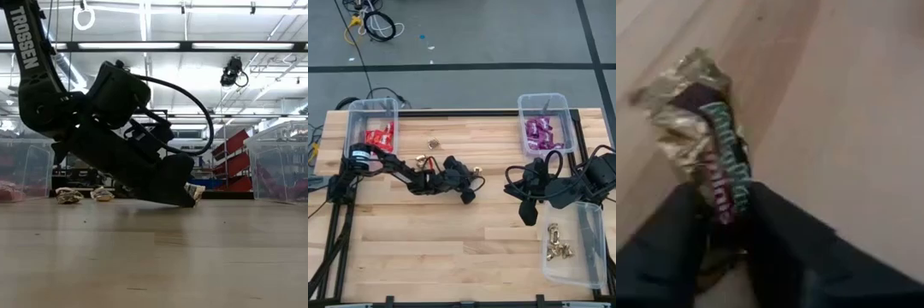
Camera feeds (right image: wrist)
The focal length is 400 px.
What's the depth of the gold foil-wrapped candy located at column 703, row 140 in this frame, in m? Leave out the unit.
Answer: 0.081
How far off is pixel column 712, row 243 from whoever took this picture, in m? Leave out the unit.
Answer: 0.083
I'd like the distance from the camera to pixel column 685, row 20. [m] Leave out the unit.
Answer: 0.139
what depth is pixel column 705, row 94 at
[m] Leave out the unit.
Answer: 0.083
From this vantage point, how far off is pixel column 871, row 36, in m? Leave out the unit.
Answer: 0.145
